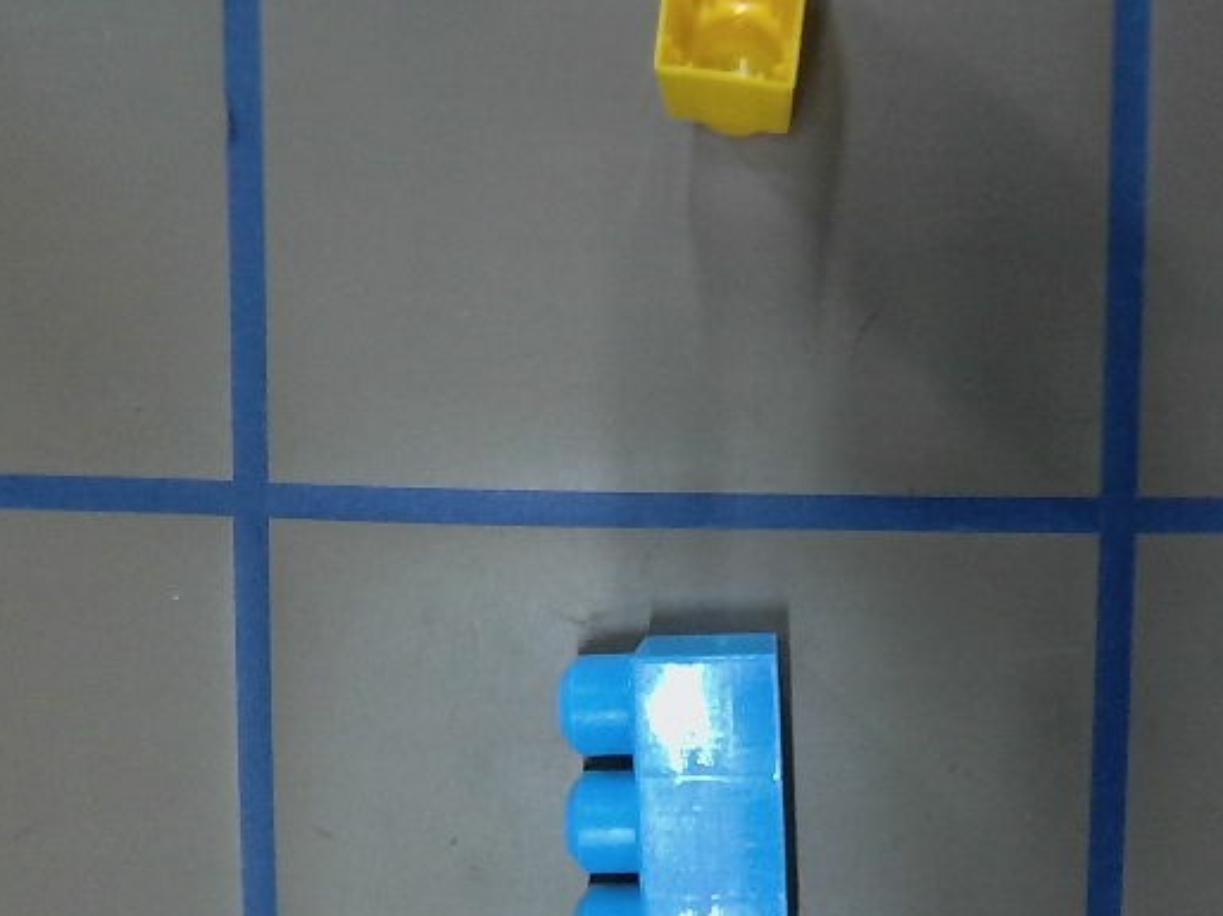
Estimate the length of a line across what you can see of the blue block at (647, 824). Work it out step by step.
True size ≈ 5.8 cm
Edge pixels: (566, 827), (787, 819)
Apparent size = √((787 - 566)² + (827 - 819)²) = 221 px
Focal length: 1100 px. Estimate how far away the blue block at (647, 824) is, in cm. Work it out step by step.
Depth = focal length × true size / apparent size = 1100 × 5.8 / 221 = 28.9 cm
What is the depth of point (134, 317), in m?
0.300
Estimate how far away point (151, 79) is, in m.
0.294
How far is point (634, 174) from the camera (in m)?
0.296
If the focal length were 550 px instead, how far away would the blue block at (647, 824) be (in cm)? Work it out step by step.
Depth = focal length × true size / apparent size = 550 × 5.8 / 221 = 14.4 cm
